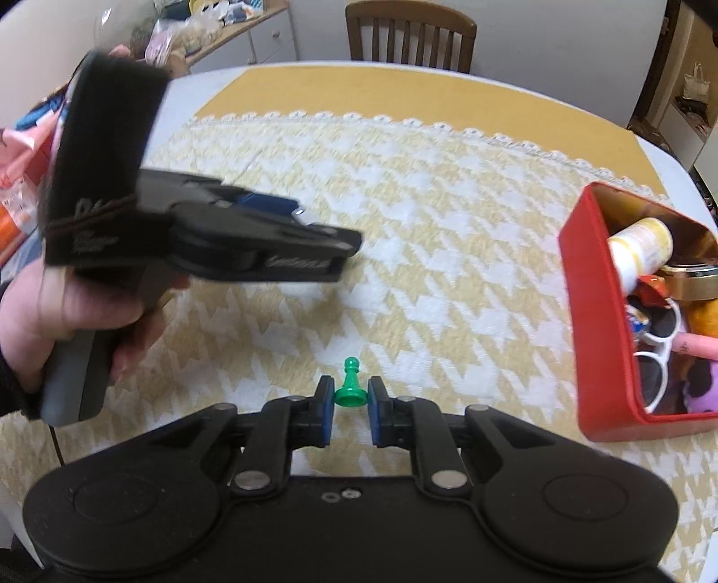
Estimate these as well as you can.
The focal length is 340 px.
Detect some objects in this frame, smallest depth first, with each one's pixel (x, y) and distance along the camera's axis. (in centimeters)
1. red box: [610, 408], 13.9 cm
2. white drawer cabinet: [238, 51], 64.5 cm
3. white drawer cabinet: [269, 36], 74.2 cm
4. white drawer cabinet: [286, 52], 87.2 cm

